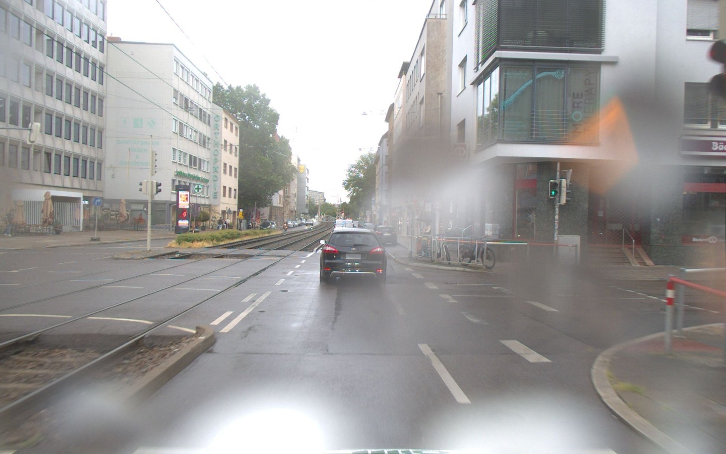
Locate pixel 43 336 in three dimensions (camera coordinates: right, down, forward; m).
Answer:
(-4.49, 1.50, 8.43)

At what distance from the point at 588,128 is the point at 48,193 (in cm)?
4022

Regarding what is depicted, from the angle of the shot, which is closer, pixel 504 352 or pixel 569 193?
pixel 504 352

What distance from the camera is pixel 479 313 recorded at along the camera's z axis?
1114 centimetres

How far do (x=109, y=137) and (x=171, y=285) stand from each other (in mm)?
58749

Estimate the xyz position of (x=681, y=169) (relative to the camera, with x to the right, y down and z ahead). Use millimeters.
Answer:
(11927, -1961, 23319)

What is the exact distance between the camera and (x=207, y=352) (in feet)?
24.5

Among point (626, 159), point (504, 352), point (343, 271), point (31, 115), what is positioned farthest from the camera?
point (31, 115)

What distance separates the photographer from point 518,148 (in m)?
22.3

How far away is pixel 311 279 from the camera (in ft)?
57.8

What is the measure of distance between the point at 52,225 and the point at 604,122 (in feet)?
133

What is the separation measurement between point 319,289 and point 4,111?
146 ft

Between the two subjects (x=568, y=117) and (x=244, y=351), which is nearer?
(x=244, y=351)

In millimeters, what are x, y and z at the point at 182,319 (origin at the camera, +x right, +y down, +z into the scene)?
(-3036, 1502, 9963)

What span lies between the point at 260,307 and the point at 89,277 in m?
7.71

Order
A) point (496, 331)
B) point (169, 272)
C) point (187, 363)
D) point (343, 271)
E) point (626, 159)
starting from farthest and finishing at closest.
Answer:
point (626, 159) > point (169, 272) > point (343, 271) > point (496, 331) > point (187, 363)

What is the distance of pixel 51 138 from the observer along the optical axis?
181 ft

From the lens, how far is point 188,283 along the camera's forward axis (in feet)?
52.2

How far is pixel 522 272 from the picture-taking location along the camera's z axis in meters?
21.1

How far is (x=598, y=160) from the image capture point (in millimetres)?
23140

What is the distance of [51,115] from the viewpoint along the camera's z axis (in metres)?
55.2

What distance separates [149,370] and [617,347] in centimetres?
580
